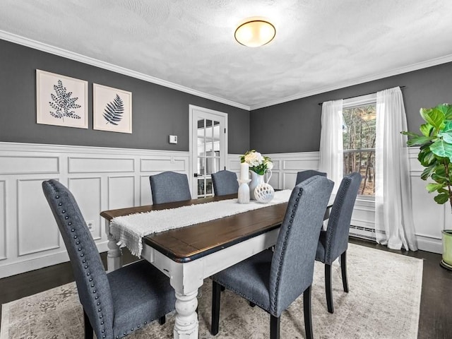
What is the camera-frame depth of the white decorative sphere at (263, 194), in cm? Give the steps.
Edge pixels: (253, 193), (274, 193)
True size across the line of sight ≈ 19.0 cm
Size in pixels = 274 - 253 = 21 px
Focal length ≈ 220 px
Distance = focal length × true size / size in pixels = 220 × 19.0 / 21 = 199.0 cm
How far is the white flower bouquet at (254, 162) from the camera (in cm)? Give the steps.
Edge pixels: (242, 155), (271, 170)
True size across the line of sight ≈ 30.0 cm
Size in pixels = √((271 - 242)² + (170 - 155)²) = 33 px
Distance = focal length × true size / size in pixels = 220 × 30.0 / 33 = 200.0 cm
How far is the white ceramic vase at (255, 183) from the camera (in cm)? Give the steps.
Edge pixels: (255, 172), (254, 200)
True size across the line of sight ≈ 26.3 cm
Size in pixels = √((255 - 254)² + (200 - 172)²) = 28 px
Distance = focal length × true size / size in pixels = 220 × 26.3 / 28 = 206.6 cm
